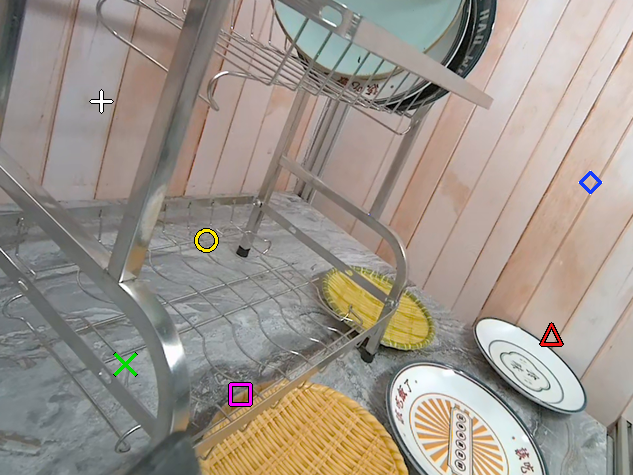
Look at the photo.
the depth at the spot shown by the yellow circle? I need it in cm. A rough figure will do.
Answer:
66
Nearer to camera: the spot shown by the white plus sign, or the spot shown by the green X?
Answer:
spot shown by the green X
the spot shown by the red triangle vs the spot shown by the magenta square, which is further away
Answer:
spot shown by the red triangle
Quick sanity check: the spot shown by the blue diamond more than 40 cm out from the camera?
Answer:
yep
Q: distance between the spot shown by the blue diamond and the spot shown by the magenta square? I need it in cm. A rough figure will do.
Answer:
62
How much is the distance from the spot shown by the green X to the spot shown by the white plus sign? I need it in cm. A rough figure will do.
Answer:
33
